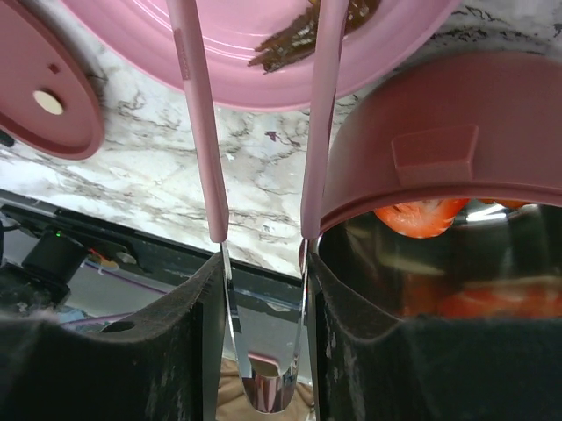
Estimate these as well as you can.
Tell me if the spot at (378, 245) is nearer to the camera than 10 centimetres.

no

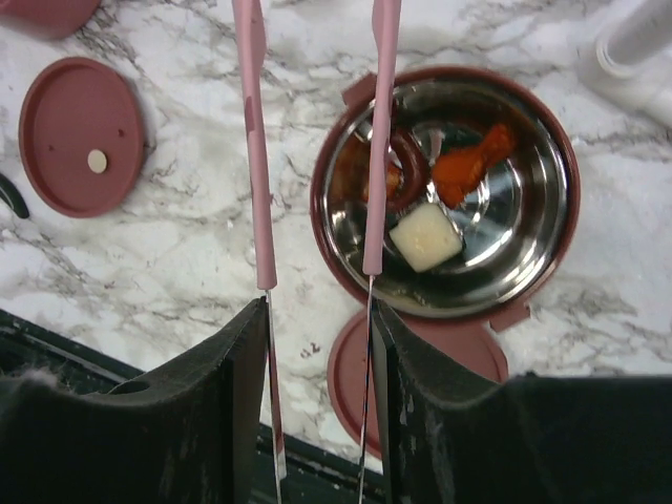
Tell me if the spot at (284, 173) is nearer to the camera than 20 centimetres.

no

